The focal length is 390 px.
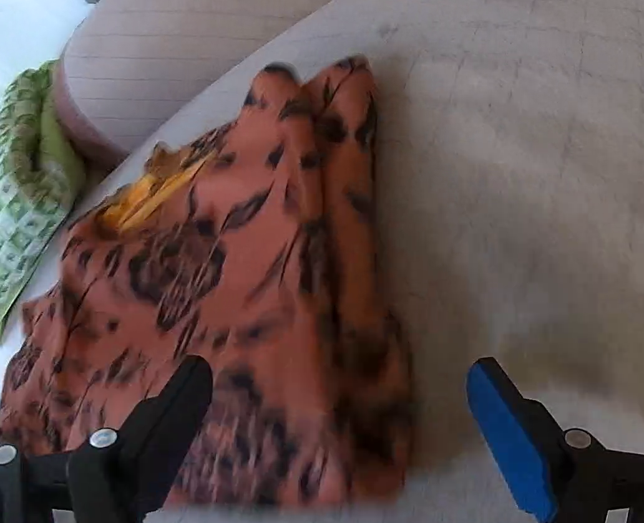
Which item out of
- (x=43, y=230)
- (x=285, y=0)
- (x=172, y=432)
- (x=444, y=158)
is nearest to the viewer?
(x=172, y=432)

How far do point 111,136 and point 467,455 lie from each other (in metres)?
0.588

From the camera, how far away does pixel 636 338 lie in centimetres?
9.2

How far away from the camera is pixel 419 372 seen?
134 millimetres

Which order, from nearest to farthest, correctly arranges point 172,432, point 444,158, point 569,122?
point 172,432 < point 569,122 < point 444,158

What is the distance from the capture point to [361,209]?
0.558 ft

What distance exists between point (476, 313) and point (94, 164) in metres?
0.620

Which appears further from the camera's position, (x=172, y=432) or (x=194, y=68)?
(x=194, y=68)

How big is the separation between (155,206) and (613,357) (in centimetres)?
31.9

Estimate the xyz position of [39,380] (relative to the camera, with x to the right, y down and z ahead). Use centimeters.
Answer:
(-28.7, 12.2, 30.3)

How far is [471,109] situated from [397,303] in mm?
104

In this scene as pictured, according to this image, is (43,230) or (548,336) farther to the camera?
(43,230)

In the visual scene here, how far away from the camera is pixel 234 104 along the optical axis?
0.349 metres

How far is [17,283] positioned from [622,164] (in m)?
0.784

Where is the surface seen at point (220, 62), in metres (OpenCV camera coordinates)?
(-0.127, -0.246, 0.426)

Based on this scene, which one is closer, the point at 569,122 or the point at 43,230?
the point at 569,122

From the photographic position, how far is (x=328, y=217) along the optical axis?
16.9 centimetres

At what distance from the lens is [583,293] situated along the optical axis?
0.357 ft

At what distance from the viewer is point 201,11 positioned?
37.8cm

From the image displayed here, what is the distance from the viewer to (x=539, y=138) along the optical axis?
142mm

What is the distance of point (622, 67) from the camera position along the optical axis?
0.126 metres

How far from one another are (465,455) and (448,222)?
0.091 m

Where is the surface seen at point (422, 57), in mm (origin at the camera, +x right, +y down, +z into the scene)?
(63, -128, 214)
